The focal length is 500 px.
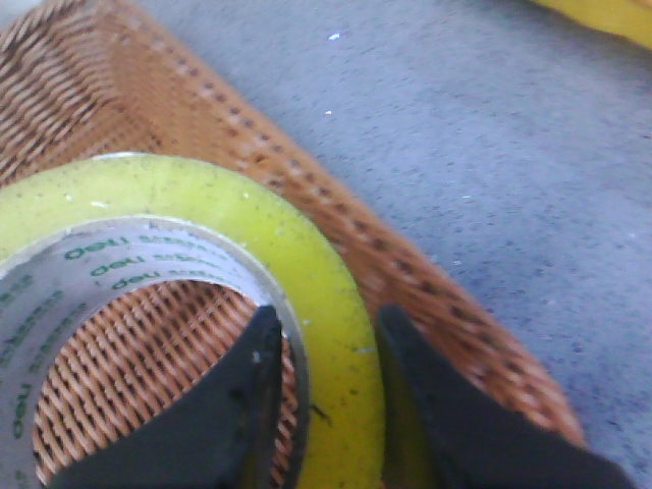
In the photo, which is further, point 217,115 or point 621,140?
point 621,140

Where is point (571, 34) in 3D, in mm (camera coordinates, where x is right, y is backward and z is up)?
(146, -303, 113)

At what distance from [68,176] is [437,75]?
24.2 cm

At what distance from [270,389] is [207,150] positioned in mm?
190

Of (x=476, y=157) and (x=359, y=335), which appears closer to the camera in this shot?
(x=359, y=335)

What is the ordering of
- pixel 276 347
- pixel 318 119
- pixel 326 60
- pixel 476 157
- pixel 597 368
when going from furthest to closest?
pixel 326 60 > pixel 318 119 > pixel 476 157 > pixel 597 368 > pixel 276 347

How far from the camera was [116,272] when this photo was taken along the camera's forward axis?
5.35 inches

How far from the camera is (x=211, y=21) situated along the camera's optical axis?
363mm

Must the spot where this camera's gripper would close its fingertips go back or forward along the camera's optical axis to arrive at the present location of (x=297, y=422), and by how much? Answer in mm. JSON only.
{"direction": "back", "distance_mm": 18}

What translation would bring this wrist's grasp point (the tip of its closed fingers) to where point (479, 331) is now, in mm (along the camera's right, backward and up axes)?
(51, -51, -3)

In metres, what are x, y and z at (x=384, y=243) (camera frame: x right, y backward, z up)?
(0.022, -0.187, -0.007)

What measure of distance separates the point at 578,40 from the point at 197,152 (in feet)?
0.757

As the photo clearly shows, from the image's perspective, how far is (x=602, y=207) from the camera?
25.0cm

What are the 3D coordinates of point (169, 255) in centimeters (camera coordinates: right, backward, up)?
(-4.1, -13.2, -0.8)

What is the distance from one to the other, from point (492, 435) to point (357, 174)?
22.6cm

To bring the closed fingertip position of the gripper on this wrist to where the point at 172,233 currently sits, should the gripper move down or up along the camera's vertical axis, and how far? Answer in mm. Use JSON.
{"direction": "up", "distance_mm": 31}

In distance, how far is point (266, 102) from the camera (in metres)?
0.318

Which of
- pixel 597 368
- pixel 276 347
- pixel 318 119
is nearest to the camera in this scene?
pixel 276 347

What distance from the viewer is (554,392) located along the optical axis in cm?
15.5

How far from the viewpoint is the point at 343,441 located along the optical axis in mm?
100

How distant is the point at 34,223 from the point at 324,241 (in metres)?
0.063

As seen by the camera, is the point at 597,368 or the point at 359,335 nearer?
the point at 359,335

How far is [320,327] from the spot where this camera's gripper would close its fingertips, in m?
0.015

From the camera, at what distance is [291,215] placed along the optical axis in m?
0.115

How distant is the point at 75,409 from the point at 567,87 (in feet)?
0.995

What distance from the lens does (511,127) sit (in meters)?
0.279

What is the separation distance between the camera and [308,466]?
0.098 meters
